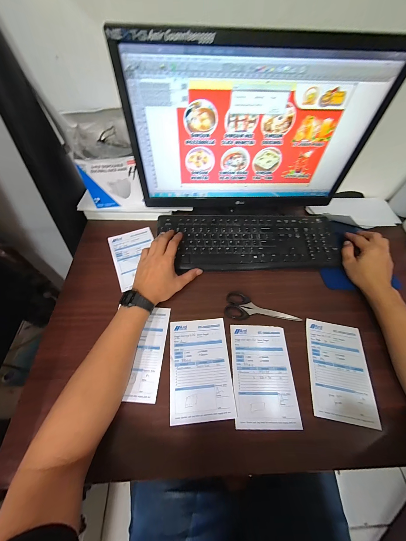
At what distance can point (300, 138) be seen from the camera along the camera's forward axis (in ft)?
1.21

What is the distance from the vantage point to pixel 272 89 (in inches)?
12.35

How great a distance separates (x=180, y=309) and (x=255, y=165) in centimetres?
32.9

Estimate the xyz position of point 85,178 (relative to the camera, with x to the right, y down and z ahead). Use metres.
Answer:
(-0.252, -0.198, 0.436)

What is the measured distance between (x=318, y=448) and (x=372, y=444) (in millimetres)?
84

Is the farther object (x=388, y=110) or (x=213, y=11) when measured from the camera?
(x=388, y=110)

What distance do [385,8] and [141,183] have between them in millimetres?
632

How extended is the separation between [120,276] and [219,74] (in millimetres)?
400

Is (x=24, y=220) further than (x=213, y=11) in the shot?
Yes

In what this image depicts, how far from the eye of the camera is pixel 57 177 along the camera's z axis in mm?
462

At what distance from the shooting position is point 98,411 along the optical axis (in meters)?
0.27

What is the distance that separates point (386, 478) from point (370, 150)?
125.3cm

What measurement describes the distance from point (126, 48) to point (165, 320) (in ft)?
1.37

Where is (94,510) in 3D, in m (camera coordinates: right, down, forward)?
(-0.408, 0.899, 0.761)

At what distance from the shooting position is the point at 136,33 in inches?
10.13

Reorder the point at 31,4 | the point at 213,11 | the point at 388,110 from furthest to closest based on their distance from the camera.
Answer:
1. the point at 388,110
2. the point at 213,11
3. the point at 31,4

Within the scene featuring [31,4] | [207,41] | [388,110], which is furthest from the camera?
[388,110]

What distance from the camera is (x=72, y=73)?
0.36 m

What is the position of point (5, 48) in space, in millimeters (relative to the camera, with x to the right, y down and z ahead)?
(-323, -363, 332)

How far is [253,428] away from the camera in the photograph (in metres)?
0.32

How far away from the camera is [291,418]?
0.33 metres

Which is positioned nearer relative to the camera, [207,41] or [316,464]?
[207,41]

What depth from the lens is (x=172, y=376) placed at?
350 millimetres
